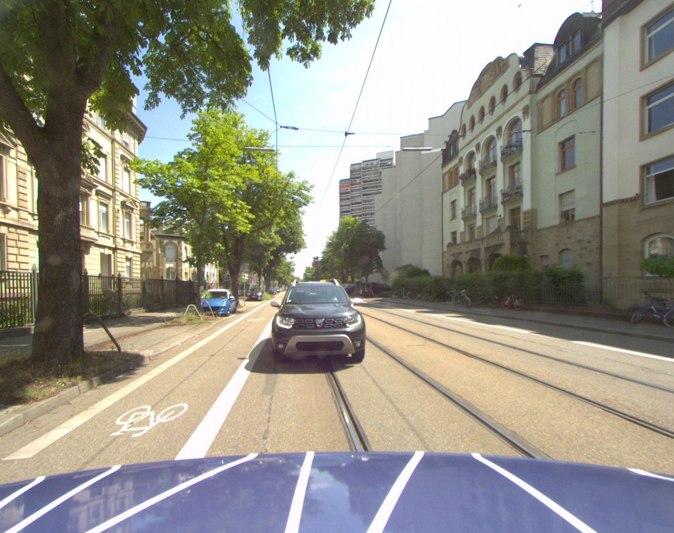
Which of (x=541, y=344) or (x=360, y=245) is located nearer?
(x=541, y=344)

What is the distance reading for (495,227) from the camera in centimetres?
2957

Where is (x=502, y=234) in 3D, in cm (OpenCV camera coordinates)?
(1222, -225, 2567)

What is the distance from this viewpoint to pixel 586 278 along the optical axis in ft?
68.4

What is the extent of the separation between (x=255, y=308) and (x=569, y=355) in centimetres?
2037

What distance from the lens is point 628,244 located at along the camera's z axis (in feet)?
61.1

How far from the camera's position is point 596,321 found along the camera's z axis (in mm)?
13185

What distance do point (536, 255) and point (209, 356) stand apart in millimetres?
24531

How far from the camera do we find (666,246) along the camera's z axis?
1758 cm

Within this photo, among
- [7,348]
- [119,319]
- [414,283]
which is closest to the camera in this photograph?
[7,348]

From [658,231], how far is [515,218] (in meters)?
10.3

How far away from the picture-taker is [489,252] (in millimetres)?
27184

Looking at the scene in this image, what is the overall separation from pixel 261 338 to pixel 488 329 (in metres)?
7.99

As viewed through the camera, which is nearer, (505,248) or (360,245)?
(505,248)

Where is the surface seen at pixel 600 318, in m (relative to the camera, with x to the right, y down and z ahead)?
(9.89, 2.03, 13.03)

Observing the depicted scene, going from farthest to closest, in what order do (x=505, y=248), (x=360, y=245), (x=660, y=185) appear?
(x=360, y=245), (x=505, y=248), (x=660, y=185)

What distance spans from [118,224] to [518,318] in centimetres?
2809

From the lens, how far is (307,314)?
6.14 m

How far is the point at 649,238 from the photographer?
17.8 meters

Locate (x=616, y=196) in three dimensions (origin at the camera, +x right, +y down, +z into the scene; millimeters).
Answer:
(14916, -3674, 19115)

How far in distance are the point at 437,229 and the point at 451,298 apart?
2038 cm

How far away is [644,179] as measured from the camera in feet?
59.9

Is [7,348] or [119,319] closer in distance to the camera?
[7,348]
